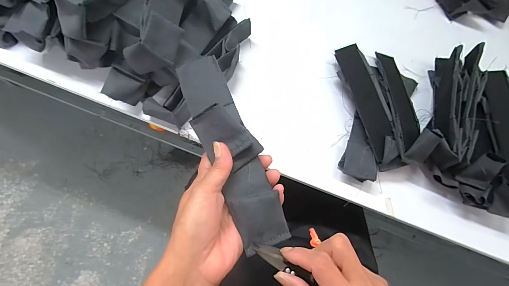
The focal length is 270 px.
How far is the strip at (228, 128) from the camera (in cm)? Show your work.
Edges: (193, 60), (273, 245)
Real size ≈ 19.2 cm
Size in the image = √((273 - 193)² + (245 - 60)²) = 202 px
Depth = focal length × real size / size in the image = 270 × 19.2 / 202 = 25.7 cm
